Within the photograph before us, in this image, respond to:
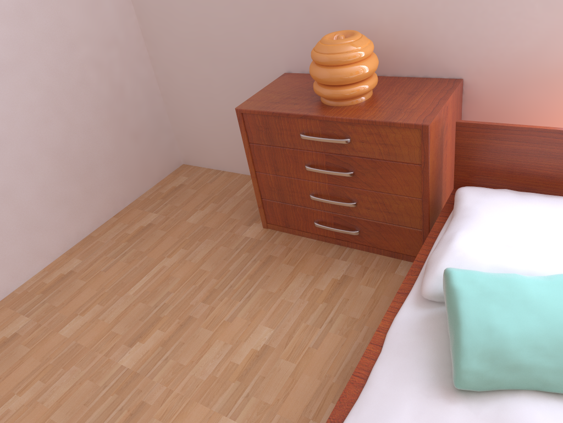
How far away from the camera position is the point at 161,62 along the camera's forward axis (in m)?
2.69

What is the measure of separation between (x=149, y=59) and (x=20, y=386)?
1.77m

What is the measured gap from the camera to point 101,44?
2.45 meters

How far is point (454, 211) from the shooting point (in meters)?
1.63

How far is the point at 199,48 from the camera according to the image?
2490 millimetres

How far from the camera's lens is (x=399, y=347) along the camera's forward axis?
128 centimetres

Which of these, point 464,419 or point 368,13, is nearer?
point 464,419

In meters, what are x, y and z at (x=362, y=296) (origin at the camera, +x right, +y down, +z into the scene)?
(0.31, 0.33, 1.88)

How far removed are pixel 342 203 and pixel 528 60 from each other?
84cm

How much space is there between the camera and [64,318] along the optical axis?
2067 mm

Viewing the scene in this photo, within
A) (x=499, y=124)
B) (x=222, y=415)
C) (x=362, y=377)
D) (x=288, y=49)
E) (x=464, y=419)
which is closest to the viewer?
(x=464, y=419)

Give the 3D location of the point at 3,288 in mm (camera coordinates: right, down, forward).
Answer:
(-1278, 353, 2242)

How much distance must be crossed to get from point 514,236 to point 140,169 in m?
2.06

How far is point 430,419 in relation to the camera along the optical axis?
1092mm

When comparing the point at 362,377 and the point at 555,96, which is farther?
the point at 555,96

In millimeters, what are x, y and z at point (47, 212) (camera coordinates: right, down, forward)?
(-1135, 4, 2360)

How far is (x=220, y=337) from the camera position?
1830mm

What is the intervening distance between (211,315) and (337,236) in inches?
25.1

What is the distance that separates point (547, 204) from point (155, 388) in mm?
1433

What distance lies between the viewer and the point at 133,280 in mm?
2198

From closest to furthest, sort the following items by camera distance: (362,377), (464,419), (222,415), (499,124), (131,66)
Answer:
(464,419), (362,377), (222,415), (499,124), (131,66)

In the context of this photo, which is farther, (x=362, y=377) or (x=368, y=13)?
(x=368, y=13)

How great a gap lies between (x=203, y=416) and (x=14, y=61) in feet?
5.50
